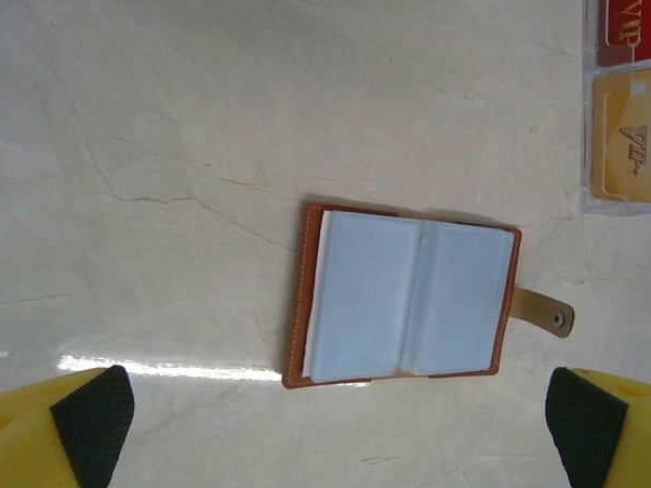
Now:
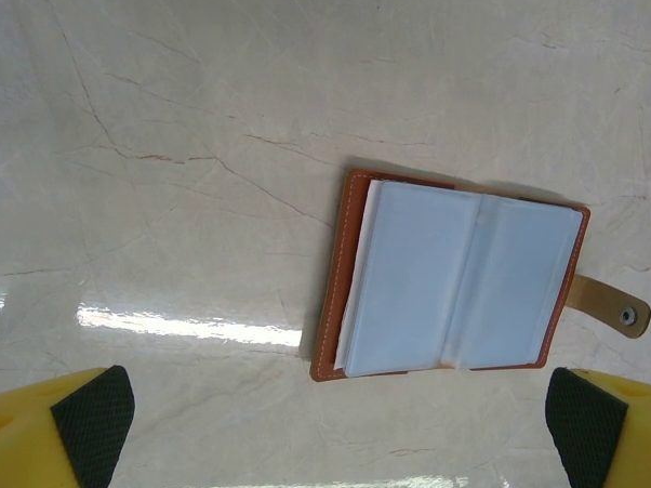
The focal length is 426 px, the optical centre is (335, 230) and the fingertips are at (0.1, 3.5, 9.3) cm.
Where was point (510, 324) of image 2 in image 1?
[460, 333]
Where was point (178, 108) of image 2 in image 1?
[164, 159]
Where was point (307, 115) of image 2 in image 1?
[269, 161]
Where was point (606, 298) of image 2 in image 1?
[542, 306]
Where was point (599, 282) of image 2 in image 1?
[536, 293]
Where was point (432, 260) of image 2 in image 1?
[382, 277]
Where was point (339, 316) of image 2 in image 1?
[304, 328]
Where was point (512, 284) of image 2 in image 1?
[457, 297]
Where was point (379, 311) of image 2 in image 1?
[339, 323]
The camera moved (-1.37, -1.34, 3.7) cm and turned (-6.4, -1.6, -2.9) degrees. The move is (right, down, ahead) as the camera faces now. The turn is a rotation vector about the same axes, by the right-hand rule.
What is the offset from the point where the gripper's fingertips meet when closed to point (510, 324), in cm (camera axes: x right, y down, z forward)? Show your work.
Same point in image 1: (460, 333)
Lens distortion: small
With the camera's turn undone = (460, 333) rotated by (6.4, 1.6, 2.9) degrees = (466, 291)
Parallax in x = 466 − 510 = -44 px
Pixels from centre = 466 − 335 = 131 px
Depth = (focal length × move right − pixels from centre × move ahead) / parallax = (426 × (-1.37) − 131 × 3.7) / (-44) = (-583.62 − 484.7) / (-44) = -1068.32 / (-44) = 24.3 cm
Right of the camera = (x − centre x) × depth / focal length = (510 − 335) × 24.3 / 426 = 10.0 cm
Down from the camera = (y − centre y) × depth / focal length = (324 − 230) × 24.3 / 426 = 5.4 cm
From the fingertips = (right, down, depth) − fingertips = (10.0, 5.4, 24.3) − (0.1, 3.5, 9.3) = (9.9, 1.9, 15.0) cm
Between the fingers? no
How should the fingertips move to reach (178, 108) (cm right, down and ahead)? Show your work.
Same point in image 1: (164, 159)
Lens distortion: small
With the camera's turn undone = (164, 159) rotated by (6.4, 1.6, 2.9) degrees = (178, 102)
Parallax in y = 102 − 108 = -6 px, too small to triangulate
Depth by eye ≈ 16.2 cm
Right of the camera = (x − centre x) × depth / focal length = (178 − 335) × 16.2 / 426 = -6.0 cm
Down from the camera = (y − centre y) × depth / focal length = (108 − 230) × 16.2 / 426 = -4.6 cm
From the fingertips = (right, down, depth) − fingertips = (-6.0, -4.6, 16.2) − (0.1, 3.5, 9.3) = (-6.1, -8.1, 6.9) cm
Between the fingers? no
